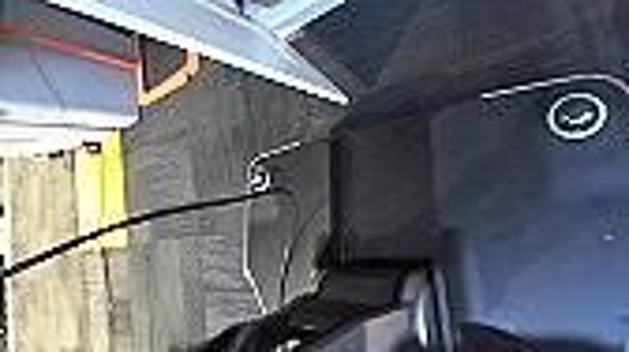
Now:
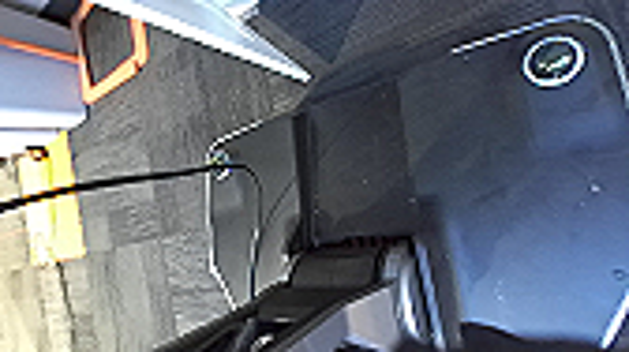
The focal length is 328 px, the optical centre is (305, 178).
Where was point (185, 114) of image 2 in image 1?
[229, 123]
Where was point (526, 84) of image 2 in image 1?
[549, 135]
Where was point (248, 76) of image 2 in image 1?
[290, 94]
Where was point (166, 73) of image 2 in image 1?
[214, 84]
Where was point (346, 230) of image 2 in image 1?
[372, 250]
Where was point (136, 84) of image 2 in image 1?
[186, 92]
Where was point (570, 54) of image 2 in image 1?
[593, 111]
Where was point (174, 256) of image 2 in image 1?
[208, 254]
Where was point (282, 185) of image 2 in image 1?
[316, 202]
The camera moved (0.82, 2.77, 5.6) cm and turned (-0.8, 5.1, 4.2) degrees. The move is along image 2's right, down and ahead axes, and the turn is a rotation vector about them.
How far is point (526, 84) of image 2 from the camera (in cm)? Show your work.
In image 1: (549, 135)
Lens distortion: small
With the camera's turn undone = (549, 135) rotated by (0.8, -5.1, -4.2) degrees = (503, 117)
Parallax in y = 117 - 84 = 33 px
Pixels from centre = 117 - 178 = -61 px
Depth = (focal length · move down - pixels from centre · move ahead) / parallax = (328 · 2.77 - (-61) · 5.6) / 33 = (908.56 - (-341.6)) / 33 = 1250.16 / 33 = 37.9 cm
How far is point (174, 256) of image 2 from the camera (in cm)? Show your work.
In image 1: (208, 254)
Lens distortion: small
With the camera's turn undone = (208, 254) rotated by (0.8, -5.1, -4.2) degrees = (182, 260)
Parallax in x = 182 - 174 = 8 px, too small to triangulate
Estimated depth ≈ 115.5 cm
